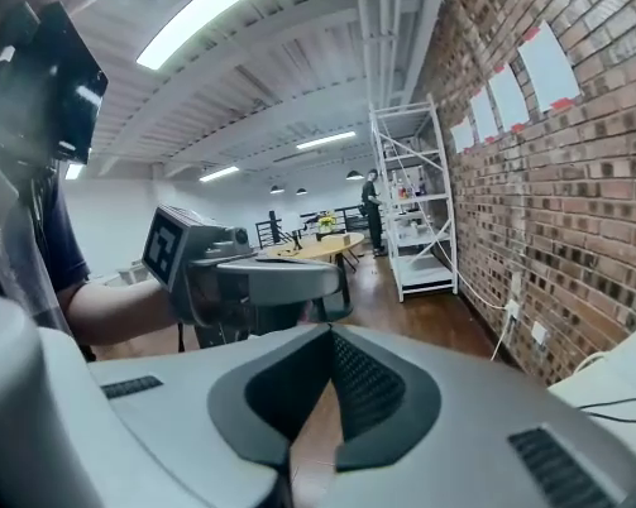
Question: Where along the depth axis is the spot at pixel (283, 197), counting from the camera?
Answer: 4.43 m

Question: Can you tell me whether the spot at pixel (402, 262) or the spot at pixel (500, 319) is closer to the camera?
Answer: The spot at pixel (500, 319)

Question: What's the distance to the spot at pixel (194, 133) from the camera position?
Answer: 2.77 m

